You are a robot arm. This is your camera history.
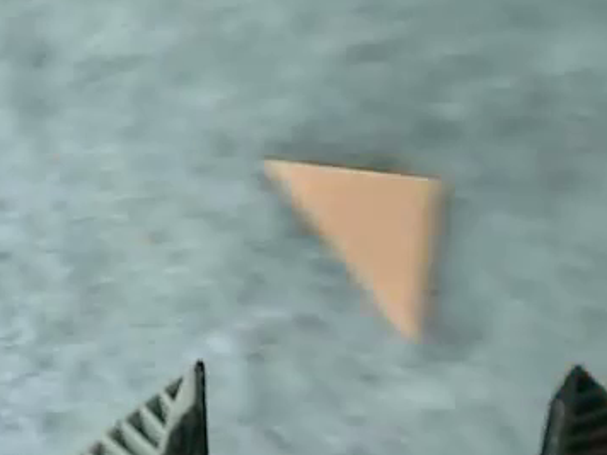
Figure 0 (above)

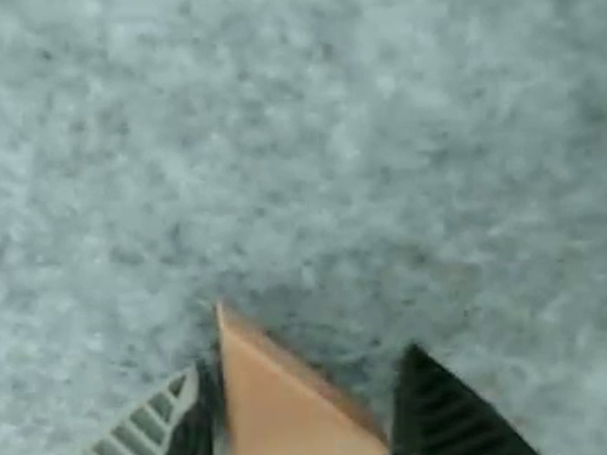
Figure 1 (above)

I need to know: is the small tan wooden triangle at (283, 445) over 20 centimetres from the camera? no
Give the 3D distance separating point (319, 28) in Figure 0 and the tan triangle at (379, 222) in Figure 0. 4.1 centimetres
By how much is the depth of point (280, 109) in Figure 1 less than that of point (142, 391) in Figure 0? 5.9 centimetres
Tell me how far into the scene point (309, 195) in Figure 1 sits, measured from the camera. 11.6 centimetres
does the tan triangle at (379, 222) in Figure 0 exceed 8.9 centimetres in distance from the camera yes
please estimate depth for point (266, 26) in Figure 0 15.8 centimetres
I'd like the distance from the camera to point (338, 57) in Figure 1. 10.7 centimetres
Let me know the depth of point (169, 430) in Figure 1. 10.4 centimetres
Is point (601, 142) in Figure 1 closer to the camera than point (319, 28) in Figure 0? yes
